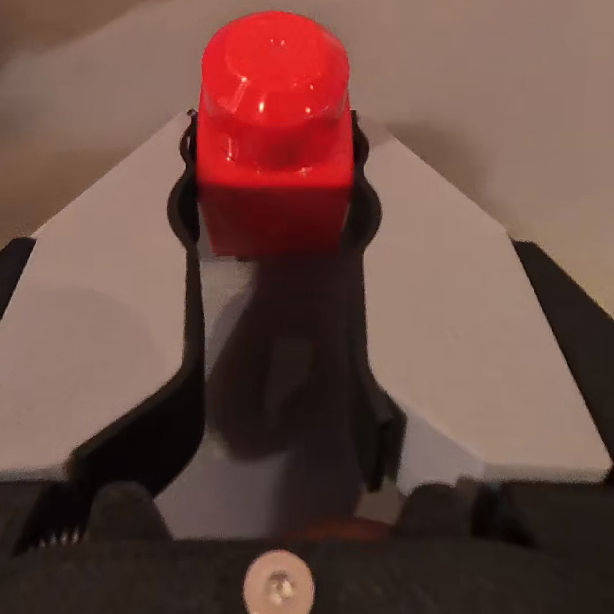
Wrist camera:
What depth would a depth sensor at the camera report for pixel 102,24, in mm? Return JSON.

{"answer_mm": 160}

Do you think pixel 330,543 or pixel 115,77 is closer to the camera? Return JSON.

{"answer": "pixel 330,543"}

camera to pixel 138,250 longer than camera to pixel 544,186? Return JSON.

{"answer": false}

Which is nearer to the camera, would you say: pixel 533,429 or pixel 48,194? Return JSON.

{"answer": "pixel 533,429"}

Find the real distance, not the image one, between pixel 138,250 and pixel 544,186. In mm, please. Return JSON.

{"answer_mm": 115}

